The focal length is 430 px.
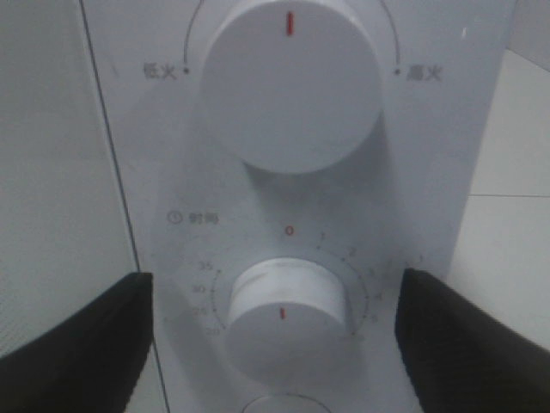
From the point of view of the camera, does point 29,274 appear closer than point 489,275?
Yes

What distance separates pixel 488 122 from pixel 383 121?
519 millimetres

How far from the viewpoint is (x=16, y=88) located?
0.348 feet

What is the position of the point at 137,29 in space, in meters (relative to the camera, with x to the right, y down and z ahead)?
(-0.031, -0.036, 0.097)

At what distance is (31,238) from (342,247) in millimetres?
92

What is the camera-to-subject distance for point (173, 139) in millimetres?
109

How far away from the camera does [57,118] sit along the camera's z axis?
0.109 meters

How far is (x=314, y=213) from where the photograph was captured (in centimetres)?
11.8

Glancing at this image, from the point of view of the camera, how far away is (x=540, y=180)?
427 millimetres

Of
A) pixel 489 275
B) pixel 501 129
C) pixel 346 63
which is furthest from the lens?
pixel 501 129

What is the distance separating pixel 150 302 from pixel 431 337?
7.2 centimetres

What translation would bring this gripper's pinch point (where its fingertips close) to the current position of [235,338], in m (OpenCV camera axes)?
(-0.011, 0.010, 0.000)

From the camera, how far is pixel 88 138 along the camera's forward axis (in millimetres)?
111

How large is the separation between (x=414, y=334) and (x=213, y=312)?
62 millimetres

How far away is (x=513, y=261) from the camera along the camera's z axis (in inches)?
12.69

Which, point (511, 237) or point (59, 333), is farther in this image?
point (511, 237)

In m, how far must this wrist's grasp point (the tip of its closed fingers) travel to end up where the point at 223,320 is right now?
0.028

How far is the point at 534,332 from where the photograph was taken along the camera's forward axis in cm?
26.3

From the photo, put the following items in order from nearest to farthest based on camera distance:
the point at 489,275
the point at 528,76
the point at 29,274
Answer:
the point at 29,274 < the point at 489,275 < the point at 528,76

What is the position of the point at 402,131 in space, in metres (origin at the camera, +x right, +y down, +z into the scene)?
(0.031, -0.014, 0.105)

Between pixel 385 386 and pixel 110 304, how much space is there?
0.105m

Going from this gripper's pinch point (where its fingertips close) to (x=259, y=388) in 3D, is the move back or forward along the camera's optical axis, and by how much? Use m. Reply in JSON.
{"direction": "forward", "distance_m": 0.035}

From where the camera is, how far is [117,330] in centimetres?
9.4

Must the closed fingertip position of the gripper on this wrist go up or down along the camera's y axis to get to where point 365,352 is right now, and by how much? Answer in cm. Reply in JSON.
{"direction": "down", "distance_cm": 2.3}

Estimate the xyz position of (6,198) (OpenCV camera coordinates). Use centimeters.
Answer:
(-7.6, 0.2, 12.2)

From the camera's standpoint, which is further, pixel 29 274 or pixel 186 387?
pixel 186 387

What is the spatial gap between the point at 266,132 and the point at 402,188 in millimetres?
44
